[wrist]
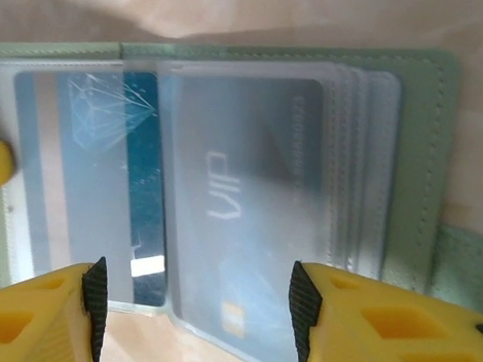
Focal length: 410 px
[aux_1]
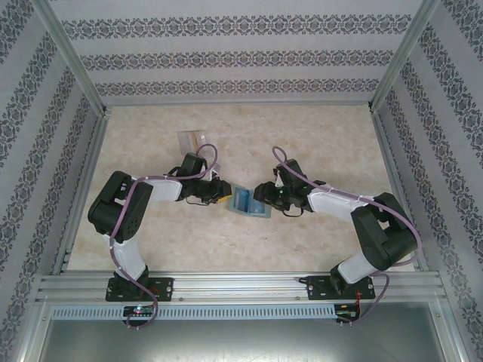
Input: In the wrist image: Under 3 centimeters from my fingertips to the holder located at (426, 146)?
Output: no
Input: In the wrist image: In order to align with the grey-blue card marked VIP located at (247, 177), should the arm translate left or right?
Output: It's right for the grey-blue card marked VIP located at (247, 177).
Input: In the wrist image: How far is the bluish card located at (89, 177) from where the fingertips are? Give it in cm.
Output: 6.9 centimeters away.
